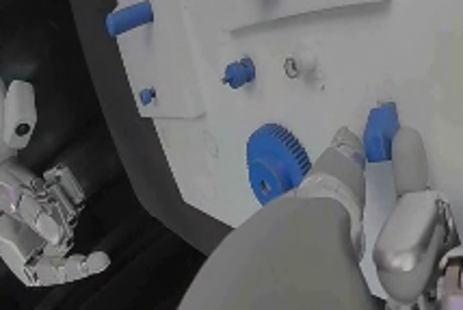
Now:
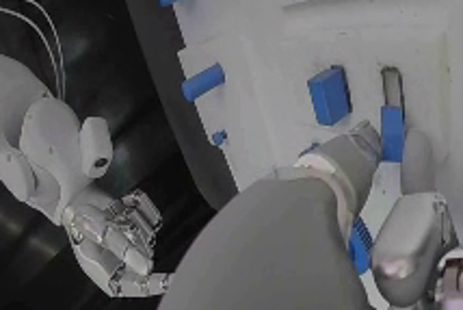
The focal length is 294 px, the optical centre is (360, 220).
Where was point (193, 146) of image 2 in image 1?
[129, 137]
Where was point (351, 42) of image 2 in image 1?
out of view
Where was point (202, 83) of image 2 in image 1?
[127, 17]
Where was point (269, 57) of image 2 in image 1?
out of view
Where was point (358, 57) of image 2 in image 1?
out of view
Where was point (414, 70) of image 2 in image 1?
out of view
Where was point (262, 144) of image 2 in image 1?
[191, 87]
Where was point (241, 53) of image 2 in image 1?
out of view
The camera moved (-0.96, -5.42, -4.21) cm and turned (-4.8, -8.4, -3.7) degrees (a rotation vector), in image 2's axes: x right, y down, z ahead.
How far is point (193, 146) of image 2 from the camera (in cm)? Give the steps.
In image 1: (129, 137)
Lens distortion: too large to triangulate
Depth ~ 43.5 cm
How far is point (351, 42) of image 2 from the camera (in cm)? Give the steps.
In image 1: out of view, so can't triangulate
Depth ~ 13.1 cm
